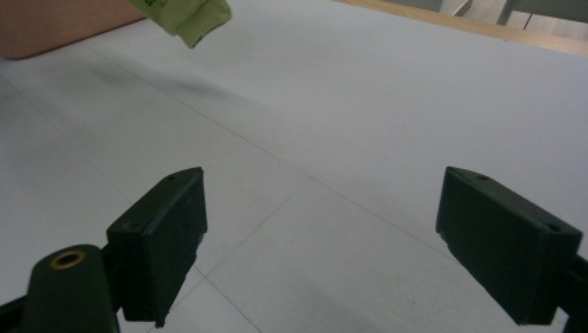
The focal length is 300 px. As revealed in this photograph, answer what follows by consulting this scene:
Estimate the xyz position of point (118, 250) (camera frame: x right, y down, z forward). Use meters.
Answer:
(-0.039, 0.019, 0.067)

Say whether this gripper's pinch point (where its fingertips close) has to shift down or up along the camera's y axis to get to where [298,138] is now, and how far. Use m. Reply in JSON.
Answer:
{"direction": "up", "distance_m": 0.029}

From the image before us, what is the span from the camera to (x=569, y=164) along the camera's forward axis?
0.211m

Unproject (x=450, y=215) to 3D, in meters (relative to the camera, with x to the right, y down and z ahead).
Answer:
(0.046, 0.015, 0.088)

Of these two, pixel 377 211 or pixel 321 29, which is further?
pixel 321 29

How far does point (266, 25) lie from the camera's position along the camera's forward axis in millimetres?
396

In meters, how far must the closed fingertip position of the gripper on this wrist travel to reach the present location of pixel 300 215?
0.082

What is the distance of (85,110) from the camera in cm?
28.0

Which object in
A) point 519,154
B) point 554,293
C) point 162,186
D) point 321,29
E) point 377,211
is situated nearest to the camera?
point 554,293

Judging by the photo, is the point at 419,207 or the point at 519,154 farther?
the point at 519,154

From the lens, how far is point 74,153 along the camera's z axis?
0.787 ft

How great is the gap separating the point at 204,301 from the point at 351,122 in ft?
0.562

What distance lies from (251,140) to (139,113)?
11.5 centimetres

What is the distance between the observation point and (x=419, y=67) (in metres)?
0.308

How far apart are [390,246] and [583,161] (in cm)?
16.2

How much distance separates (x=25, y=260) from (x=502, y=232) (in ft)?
0.775

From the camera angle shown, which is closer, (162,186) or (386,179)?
(162,186)

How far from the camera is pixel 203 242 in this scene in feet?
0.591

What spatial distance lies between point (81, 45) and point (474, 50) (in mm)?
470

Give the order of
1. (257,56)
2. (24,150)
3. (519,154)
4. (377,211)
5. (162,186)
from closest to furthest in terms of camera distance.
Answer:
1. (162,186)
2. (377,211)
3. (519,154)
4. (24,150)
5. (257,56)

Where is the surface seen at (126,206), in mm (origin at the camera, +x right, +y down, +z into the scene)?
(-111, 27, 201)

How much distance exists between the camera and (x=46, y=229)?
0.626ft

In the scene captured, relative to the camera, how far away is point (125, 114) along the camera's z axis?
0.273 m

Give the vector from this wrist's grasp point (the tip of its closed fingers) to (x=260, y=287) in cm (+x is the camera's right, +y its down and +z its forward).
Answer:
(-2.7, 5.8, 4.8)

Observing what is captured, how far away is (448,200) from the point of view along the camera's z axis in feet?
0.290

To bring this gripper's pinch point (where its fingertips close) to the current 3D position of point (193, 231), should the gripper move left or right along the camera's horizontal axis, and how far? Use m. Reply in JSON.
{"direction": "left", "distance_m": 0.039}

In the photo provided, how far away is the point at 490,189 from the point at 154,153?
0.738 ft
